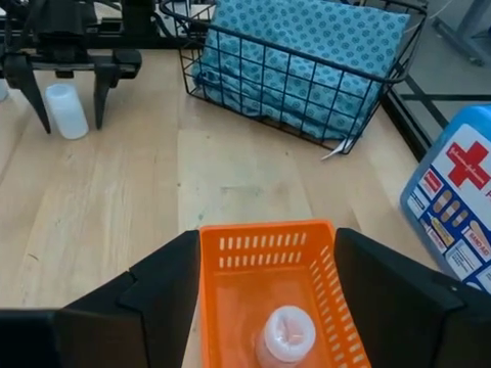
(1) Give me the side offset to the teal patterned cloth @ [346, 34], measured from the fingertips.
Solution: About 5.4 in to the right, I think.
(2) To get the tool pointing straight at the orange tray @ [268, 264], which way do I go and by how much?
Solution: That's 0.8 in to the right and 4.6 in down.
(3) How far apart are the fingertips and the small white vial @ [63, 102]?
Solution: 13.8 in away.
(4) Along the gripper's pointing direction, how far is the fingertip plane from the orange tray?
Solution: I'd say 6.3 in.
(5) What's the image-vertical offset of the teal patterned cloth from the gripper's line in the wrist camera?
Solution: 3.6 in up in the tool frame.
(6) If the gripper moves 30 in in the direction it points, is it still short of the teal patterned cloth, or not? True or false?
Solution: False
